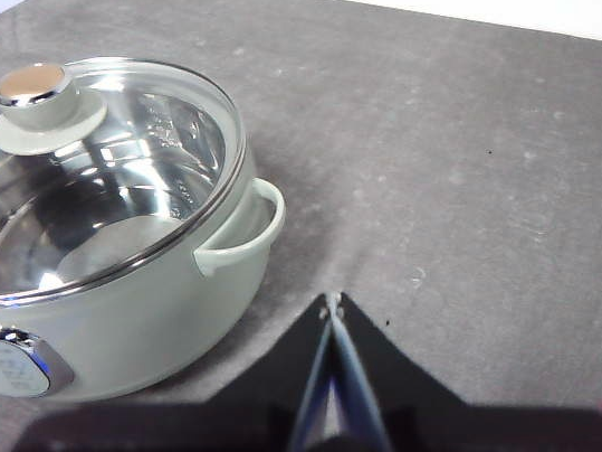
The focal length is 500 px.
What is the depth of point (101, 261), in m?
0.433
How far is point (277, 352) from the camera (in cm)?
9.5
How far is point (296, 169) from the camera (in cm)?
52.6
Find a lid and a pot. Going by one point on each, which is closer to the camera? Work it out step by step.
Lid: pixel (99, 167), depth ≈ 43.8 cm
Pot: pixel (134, 310), depth ≈ 29.5 cm
Compare the depths: 29.5 < 43.8
Closer: pot
